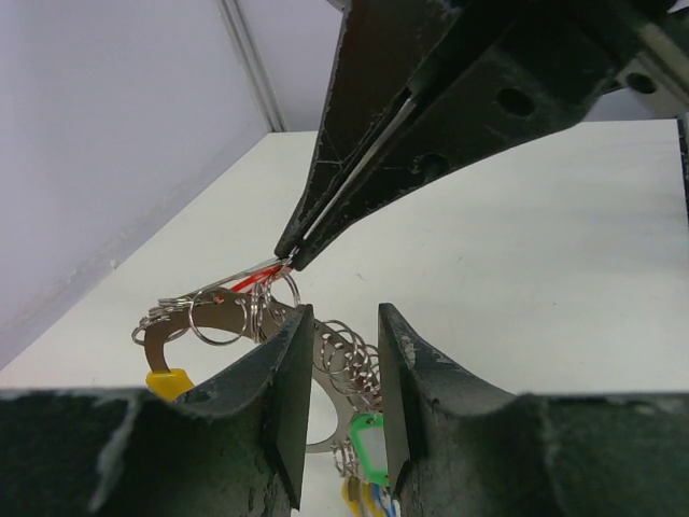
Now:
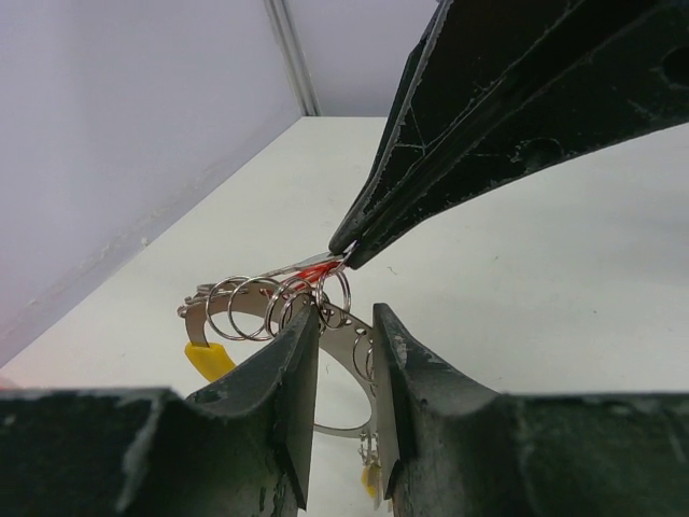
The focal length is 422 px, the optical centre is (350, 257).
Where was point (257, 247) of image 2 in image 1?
[228, 262]
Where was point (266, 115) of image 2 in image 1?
[232, 133]
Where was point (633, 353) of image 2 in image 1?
[592, 340]
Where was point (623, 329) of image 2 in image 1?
[582, 318]
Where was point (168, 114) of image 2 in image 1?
[132, 136]
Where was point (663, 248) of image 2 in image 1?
[615, 240]
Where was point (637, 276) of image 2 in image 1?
[593, 267]
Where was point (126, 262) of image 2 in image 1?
[94, 286]
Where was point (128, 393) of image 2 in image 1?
on the gripper
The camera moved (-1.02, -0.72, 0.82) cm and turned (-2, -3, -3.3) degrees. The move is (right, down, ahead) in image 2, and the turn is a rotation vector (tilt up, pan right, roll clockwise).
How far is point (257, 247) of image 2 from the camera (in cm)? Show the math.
In image 1: (228, 262)
Lens distortion: small
With the camera's turn undone = (228, 262) rotated by (2, 3, 3.3) degrees = (252, 241)
Disparity in y = 241 - 247 = -6 px, too small to triangulate
Depth by eye: about 56.1 cm
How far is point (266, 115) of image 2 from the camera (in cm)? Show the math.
In image 1: (232, 133)
Lens distortion: small
With the camera's turn undone = (232, 133) rotated by (2, 3, 3.3) degrees = (262, 113)
Disparity in x = 262 - 266 = -4 px, too small to triangulate
Depth by eye: about 82.6 cm
